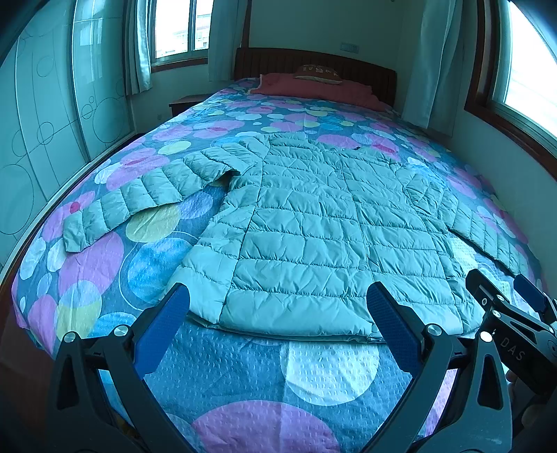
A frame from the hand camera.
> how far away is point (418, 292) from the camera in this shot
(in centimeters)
24 centimeters
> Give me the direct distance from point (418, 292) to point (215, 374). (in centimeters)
27 centimeters
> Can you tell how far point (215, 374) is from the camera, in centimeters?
17 centimeters
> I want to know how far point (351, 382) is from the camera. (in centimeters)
16 centimeters
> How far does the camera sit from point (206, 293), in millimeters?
215 millimeters
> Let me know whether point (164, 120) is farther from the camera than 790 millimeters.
Yes
